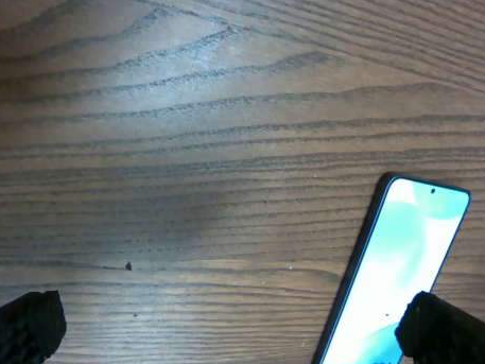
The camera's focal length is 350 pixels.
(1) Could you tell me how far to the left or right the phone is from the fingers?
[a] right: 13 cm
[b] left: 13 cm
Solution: [a]
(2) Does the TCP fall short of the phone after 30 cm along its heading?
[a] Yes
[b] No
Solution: [b]
